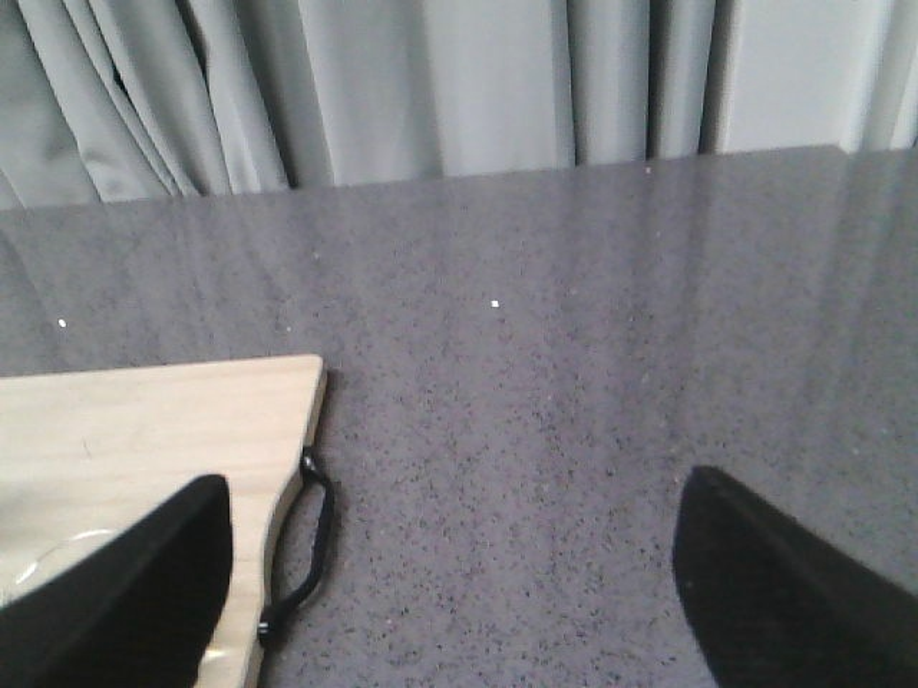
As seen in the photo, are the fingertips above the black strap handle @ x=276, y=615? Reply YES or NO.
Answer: YES
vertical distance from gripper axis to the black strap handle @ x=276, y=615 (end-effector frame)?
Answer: 0.156 m down
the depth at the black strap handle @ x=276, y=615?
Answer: 0.311 m
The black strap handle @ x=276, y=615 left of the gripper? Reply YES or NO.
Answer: YES
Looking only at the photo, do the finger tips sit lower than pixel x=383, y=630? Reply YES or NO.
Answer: NO
